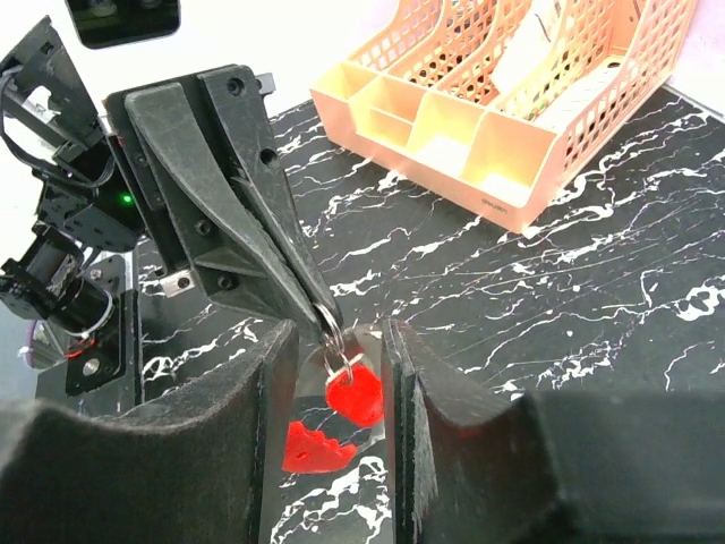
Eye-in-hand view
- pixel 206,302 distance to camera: 21in
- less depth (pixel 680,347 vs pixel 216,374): pixel 216,374
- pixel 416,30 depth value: 25in
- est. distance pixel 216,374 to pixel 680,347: 16in
